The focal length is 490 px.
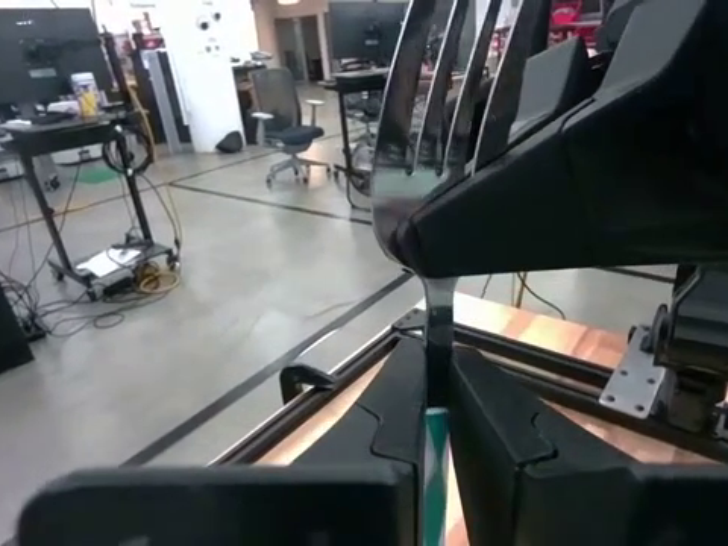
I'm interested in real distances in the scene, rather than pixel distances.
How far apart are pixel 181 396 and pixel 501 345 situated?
1699 millimetres

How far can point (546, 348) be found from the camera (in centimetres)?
65.6

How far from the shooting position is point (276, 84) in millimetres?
4814

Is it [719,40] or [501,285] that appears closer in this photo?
[719,40]

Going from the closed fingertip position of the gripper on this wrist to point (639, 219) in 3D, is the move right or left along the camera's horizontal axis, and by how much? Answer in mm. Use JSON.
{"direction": "right", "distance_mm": 42}

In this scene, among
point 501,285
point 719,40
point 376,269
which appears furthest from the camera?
point 376,269

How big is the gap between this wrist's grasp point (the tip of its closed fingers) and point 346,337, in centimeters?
221.1

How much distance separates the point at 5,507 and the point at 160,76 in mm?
5319

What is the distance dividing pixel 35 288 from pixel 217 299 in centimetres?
125.4

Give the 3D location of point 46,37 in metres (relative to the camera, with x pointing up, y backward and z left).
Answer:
(1.186, -2.539, 1.594)

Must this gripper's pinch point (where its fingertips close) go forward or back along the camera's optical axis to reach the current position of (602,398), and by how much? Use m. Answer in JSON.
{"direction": "forward", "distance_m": 0.428}

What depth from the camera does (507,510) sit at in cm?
6.0

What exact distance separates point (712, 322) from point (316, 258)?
282.7 cm

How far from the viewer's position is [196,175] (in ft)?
17.611

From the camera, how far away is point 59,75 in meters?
2.617

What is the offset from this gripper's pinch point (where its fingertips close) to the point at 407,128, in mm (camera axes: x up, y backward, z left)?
(53, -4, 6)

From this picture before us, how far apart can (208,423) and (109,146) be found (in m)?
1.972

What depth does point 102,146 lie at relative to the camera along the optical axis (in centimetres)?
287.7

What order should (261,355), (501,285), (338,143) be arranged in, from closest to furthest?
(261,355), (501,285), (338,143)

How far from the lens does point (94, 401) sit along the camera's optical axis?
2.056 m

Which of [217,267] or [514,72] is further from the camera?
[217,267]

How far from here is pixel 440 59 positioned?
10.9 cm

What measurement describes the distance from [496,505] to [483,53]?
91 millimetres

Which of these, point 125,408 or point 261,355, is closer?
point 125,408

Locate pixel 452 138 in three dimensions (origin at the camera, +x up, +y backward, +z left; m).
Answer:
(0.031, -0.112, -0.020)

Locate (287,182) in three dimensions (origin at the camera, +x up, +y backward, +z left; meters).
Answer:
(0.883, -4.866, 0.743)

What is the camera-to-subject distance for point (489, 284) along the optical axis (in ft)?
8.751
